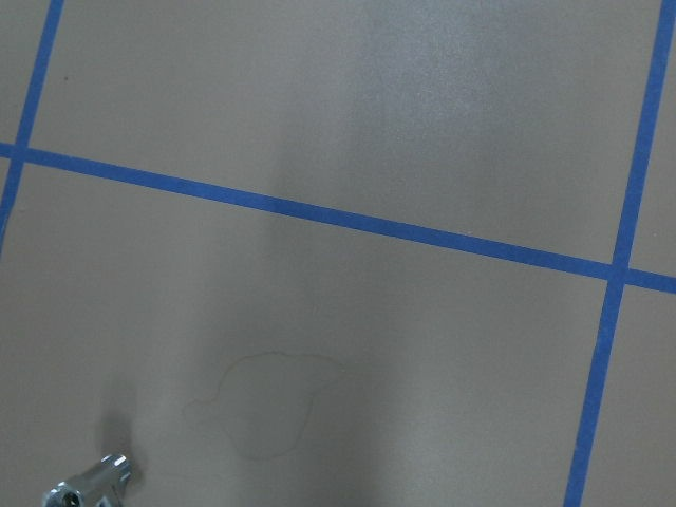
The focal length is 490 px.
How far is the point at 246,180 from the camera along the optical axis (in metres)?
0.32

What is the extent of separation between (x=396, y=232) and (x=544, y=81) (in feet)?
0.44

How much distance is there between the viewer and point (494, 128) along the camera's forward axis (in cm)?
31.3

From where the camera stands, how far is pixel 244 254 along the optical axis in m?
0.32

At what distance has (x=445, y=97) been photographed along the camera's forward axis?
0.32 meters

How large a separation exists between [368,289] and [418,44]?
164 mm

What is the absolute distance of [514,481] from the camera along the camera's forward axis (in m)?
0.30

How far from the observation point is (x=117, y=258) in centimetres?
32.7

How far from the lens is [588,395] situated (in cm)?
30.2

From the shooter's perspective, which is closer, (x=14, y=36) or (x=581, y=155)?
(x=581, y=155)

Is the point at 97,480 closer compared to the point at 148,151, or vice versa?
the point at 97,480

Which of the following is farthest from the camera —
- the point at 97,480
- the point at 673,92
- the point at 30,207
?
the point at 30,207

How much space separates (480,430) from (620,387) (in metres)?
0.09

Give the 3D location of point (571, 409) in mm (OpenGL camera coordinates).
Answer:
(145, -98, -302)

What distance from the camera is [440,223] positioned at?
31.3 cm

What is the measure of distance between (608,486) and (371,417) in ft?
0.50

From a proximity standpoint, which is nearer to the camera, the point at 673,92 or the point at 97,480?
the point at 97,480

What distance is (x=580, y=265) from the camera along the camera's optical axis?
12.01 inches

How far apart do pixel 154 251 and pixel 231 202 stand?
6.2cm

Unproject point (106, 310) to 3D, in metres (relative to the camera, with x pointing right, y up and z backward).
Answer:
(-0.155, -0.039, -0.326)

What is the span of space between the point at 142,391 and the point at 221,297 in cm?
8.2

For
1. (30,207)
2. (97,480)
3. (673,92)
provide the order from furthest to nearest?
(30,207) → (673,92) → (97,480)

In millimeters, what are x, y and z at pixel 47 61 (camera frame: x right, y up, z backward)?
(-202, 132, -337)
